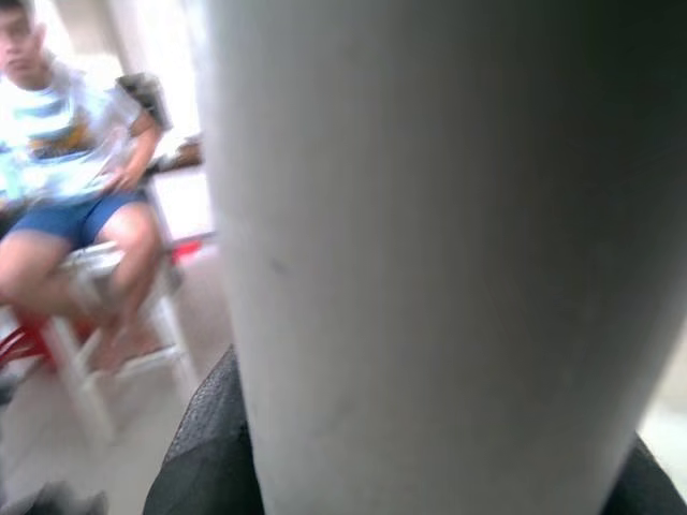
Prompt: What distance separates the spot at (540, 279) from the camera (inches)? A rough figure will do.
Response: around 2 inches

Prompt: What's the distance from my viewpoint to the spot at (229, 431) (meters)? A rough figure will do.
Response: around 0.07 meters

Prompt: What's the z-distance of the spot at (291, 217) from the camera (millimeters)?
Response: around 52 millimeters

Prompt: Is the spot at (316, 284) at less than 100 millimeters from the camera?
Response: yes

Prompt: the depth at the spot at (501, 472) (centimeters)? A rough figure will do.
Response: around 6 centimeters

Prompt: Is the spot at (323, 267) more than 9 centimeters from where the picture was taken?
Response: no

